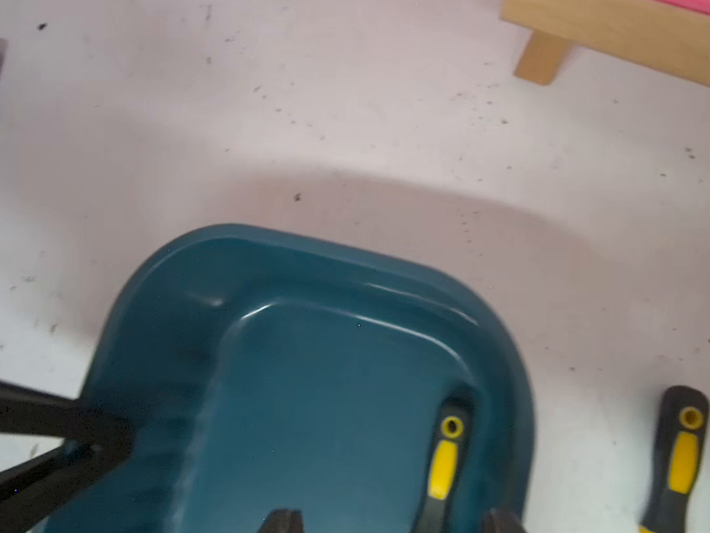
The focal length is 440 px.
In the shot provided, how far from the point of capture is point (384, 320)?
8.50 inches

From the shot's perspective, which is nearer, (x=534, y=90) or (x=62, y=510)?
(x=62, y=510)

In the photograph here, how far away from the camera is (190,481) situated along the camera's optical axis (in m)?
0.222

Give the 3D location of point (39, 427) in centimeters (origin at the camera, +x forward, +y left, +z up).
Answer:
(16.8, 11.1, -5.4)

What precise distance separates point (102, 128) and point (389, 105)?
17.6 cm

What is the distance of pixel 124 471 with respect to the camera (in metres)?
0.207

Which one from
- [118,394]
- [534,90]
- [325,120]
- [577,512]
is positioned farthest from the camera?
[325,120]

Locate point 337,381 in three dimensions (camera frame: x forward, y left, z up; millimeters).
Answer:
(216, 8, -52)

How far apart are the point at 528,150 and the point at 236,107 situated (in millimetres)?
165

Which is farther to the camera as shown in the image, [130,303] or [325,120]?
[325,120]

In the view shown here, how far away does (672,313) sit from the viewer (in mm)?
185

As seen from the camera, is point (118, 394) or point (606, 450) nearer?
point (606, 450)

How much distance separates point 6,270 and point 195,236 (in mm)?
161

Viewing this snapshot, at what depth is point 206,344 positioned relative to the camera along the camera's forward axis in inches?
9.14

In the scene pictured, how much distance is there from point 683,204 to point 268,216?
207mm

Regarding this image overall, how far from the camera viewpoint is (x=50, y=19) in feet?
1.054

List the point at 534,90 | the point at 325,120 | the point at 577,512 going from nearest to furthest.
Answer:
the point at 577,512
the point at 534,90
the point at 325,120

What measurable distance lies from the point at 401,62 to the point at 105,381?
8.09 inches

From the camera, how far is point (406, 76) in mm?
246

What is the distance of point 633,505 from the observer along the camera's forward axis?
173 mm

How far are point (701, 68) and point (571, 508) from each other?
17.4 cm

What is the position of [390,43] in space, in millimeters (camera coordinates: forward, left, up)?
(254, -21, 116)

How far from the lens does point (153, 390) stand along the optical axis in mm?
214
